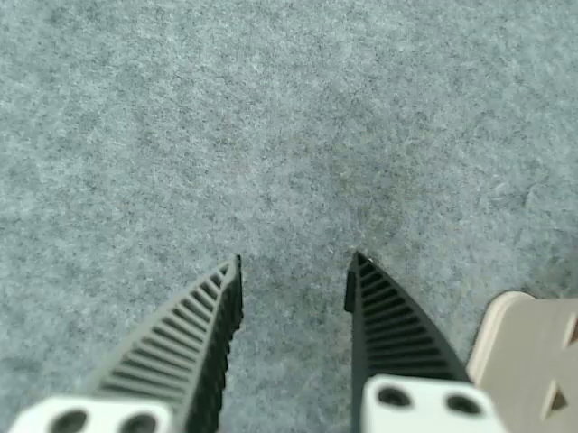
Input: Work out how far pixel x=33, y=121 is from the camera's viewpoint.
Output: ~176 millimetres.
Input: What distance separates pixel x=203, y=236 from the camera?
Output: ~178 millimetres.
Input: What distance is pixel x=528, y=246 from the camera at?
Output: ~208 millimetres.
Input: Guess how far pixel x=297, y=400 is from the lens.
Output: ~169 millimetres.
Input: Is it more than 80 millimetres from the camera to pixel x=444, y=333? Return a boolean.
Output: True
